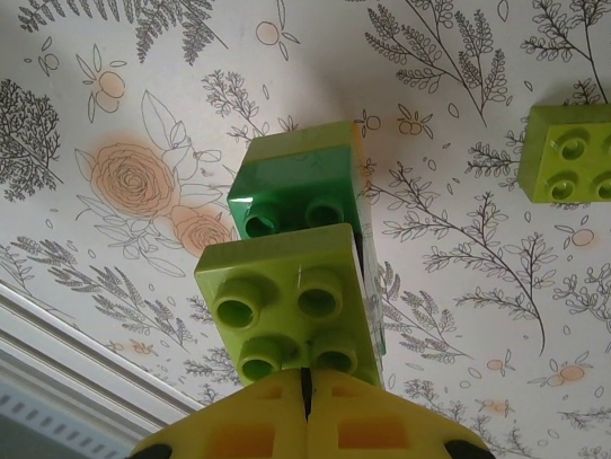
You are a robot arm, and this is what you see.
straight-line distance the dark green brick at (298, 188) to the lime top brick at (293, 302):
3 centimetres
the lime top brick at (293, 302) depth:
8 centimetres
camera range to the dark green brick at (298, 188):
11 centimetres
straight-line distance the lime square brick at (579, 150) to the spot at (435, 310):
11 centimetres
